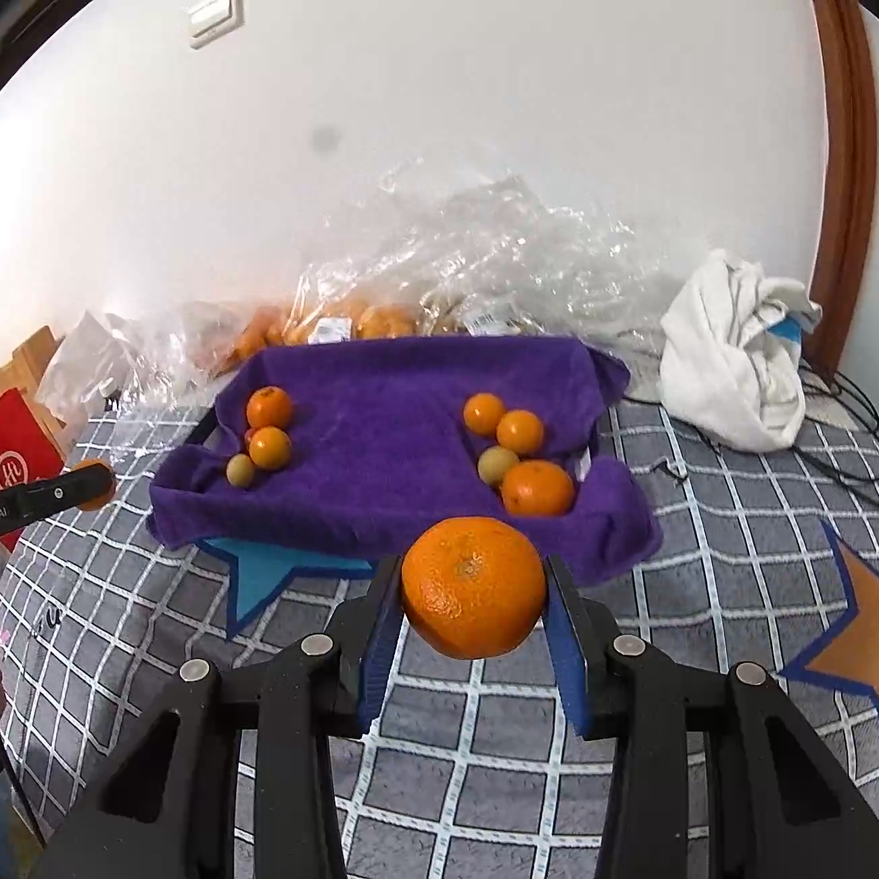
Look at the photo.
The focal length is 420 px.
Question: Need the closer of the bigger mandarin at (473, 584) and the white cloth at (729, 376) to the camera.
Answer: the bigger mandarin

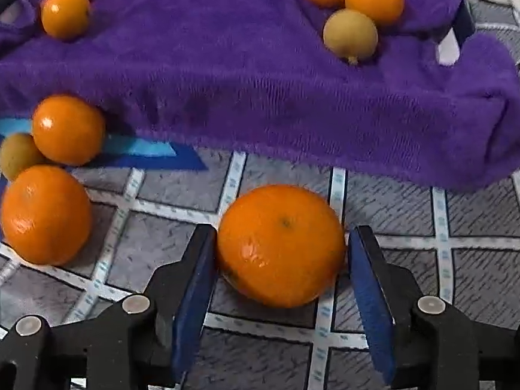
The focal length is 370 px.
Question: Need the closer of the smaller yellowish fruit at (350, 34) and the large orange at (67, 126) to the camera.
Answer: the large orange

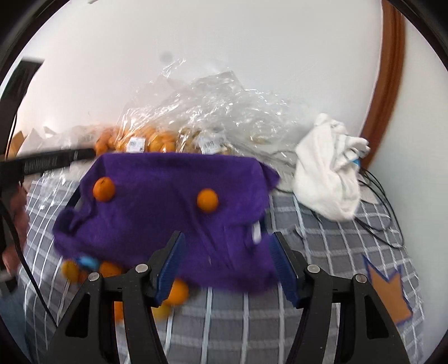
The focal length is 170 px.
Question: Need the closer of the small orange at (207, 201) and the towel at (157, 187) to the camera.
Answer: the small orange

